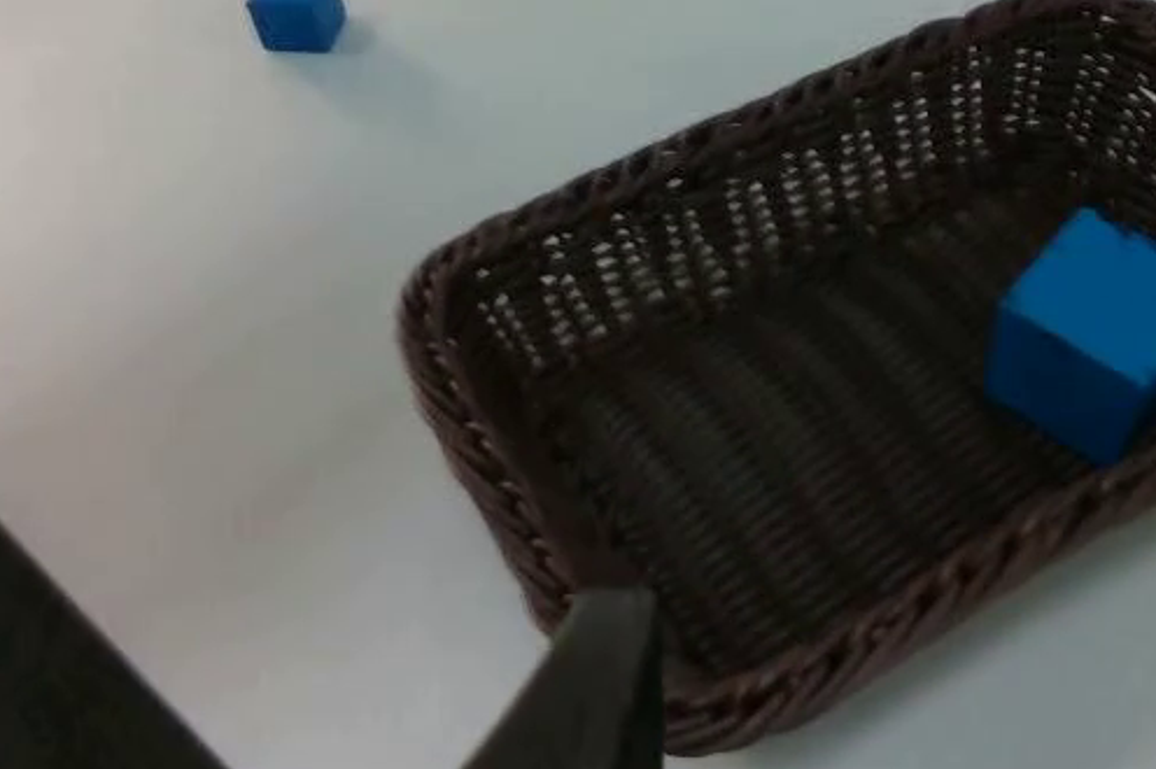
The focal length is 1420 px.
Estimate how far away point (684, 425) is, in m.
0.47
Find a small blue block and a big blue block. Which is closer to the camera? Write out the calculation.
Small blue block: pixel (294, 3), depth ≈ 61.5 cm
Big blue block: pixel (1108, 311), depth ≈ 42.9 cm
Depths: 42.9 < 61.5
Closer to the camera: big blue block
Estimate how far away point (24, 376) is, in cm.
51.7
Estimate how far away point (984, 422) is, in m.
0.47
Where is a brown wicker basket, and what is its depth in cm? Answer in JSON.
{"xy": [700, 364], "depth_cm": 49.0}
